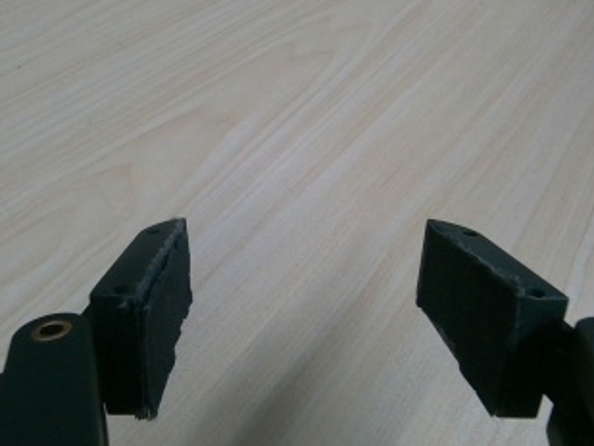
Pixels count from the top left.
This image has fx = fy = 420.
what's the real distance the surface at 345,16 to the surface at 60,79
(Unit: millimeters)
169mm
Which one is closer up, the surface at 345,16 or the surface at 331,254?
the surface at 331,254
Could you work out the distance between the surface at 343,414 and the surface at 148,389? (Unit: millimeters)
82mm
